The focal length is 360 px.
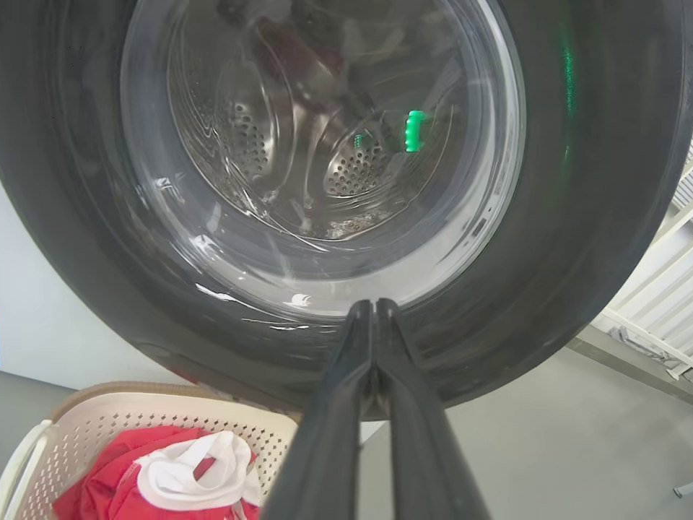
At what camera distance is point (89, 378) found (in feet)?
1.465

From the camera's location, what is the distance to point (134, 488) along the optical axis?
38.7 cm

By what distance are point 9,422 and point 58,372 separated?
3.63 inches

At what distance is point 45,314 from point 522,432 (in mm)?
1065

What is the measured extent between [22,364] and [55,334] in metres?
0.075

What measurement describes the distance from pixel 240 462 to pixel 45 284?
0.299 m

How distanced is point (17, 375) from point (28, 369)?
0.093ft

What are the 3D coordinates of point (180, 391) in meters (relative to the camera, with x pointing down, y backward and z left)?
(0.163, -0.454, 0.204)

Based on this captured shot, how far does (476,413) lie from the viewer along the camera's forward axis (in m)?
0.916

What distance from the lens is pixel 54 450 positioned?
1.115 ft

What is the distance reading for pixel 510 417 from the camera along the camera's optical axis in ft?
3.157

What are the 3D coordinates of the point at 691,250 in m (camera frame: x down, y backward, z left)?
(-0.037, -1.401, -1.526)

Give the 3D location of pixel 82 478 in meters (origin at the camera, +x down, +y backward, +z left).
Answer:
(0.234, -0.388, 0.282)

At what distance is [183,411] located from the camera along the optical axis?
446mm

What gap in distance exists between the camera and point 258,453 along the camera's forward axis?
47.9cm

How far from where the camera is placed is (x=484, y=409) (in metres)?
0.943

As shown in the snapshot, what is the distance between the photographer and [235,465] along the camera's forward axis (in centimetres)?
44.4
